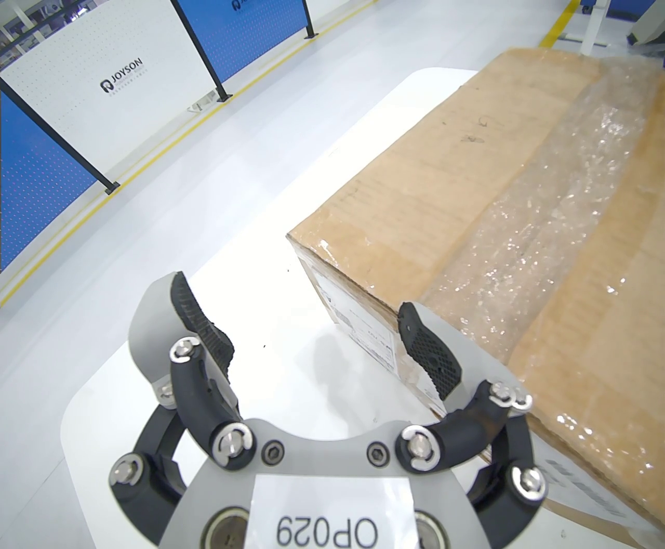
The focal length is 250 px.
what is distance of the box @ (x=519, y=207) to the camera
Answer:
5.4 inches
What depth does the camera see the tape @ (x=572, y=197) at?
Answer:
5.2 inches
Looking at this photo, what's the depth of the surface at (x=465, y=285)?
Answer:
4.8 inches
When you look at this photo, can you tell me which of the two, the surface at (x=443, y=11) or the surface at (x=335, y=99), is positioned farther away from the camera that took it?
Answer:
the surface at (x=443, y=11)
Which of the surface at (x=153, y=369) or the surface at (x=186, y=65) is the shorter distance from the camera?
Answer:
the surface at (x=153, y=369)
